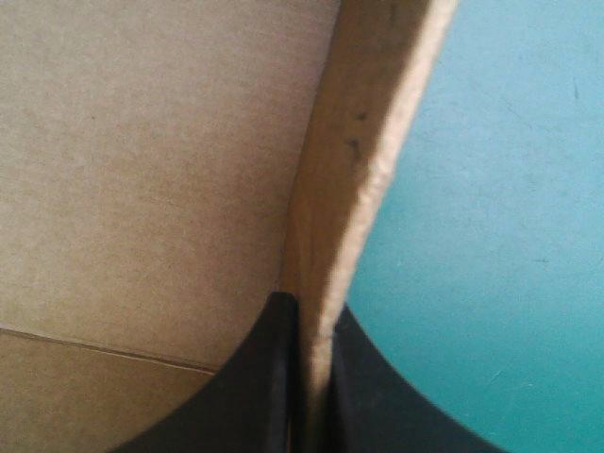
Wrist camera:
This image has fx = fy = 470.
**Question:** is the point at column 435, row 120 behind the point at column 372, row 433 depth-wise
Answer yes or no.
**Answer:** Yes.

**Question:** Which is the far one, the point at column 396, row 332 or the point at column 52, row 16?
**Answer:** The point at column 396, row 332.

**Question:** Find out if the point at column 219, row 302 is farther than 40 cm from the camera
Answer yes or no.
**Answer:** No.

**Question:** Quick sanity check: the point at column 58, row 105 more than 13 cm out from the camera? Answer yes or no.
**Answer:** Yes.

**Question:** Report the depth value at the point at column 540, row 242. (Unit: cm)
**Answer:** 17.8 cm.

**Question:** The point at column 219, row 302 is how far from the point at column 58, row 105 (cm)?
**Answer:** 9.3 cm.

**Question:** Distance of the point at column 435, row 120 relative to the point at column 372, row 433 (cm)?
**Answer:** 12.6 cm.

